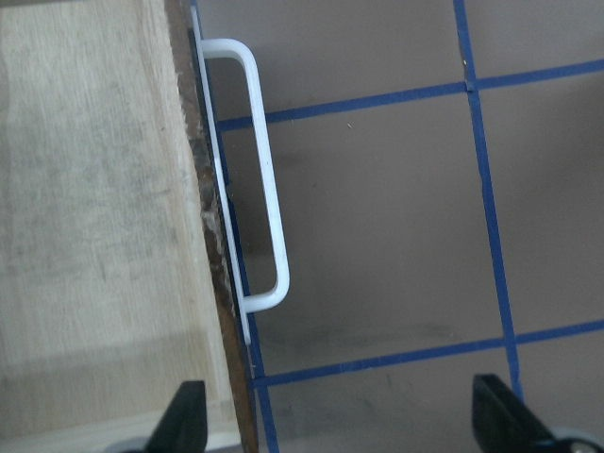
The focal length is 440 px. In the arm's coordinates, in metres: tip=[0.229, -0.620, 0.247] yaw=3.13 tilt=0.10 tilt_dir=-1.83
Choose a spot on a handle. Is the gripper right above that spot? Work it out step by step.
Handle: at (209, 47)
Where the gripper would land: (313, 288)
Error right in the image ≈ -0.062 m
Error up in the image ≈ 0.166 m
Image right, in the arm's axes = (cos(yaw), sin(yaw)) = (cos(3.13), sin(3.13)) = (-1.000, 0.012)
Image up, in the arm's axes = (-sin(yaw), cos(yaw)) = (-0.012, -1.000)
Move = error right · image right + error up · image up = -0.062 · (-1.000, 0.012) + 0.166 · (-0.012, -1.000) = (0.060, -0.167) m
Goal = tip + move = (0.229, -0.620) + (0.060, -0.167) = (0.289, -0.787) m
Length of the move = √(0.060² + (-0.167)²) = 0.177 m
Lined up (within 0.02 m)? 0.177 ≥ 0.02, so no
